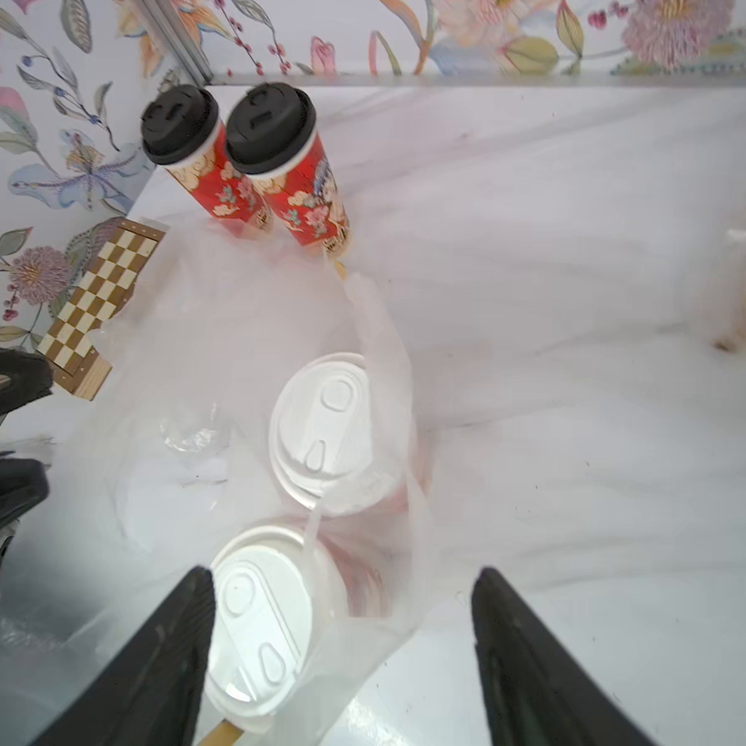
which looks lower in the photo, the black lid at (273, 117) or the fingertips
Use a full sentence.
In the photo, the fingertips appear lower than the black lid at (273, 117).
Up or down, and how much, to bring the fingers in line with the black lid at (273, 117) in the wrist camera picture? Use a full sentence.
Viewed through the wrist-mounted camera, the black lid at (273, 117) is displaced vertically from the gripper's boresight by 3.9 inches up.
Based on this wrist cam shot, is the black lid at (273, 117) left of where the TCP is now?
yes
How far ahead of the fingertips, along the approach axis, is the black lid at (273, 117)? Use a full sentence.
The forward distance from the fingertips along the gripper's axis to the black lid at (273, 117) is 13.5 inches.
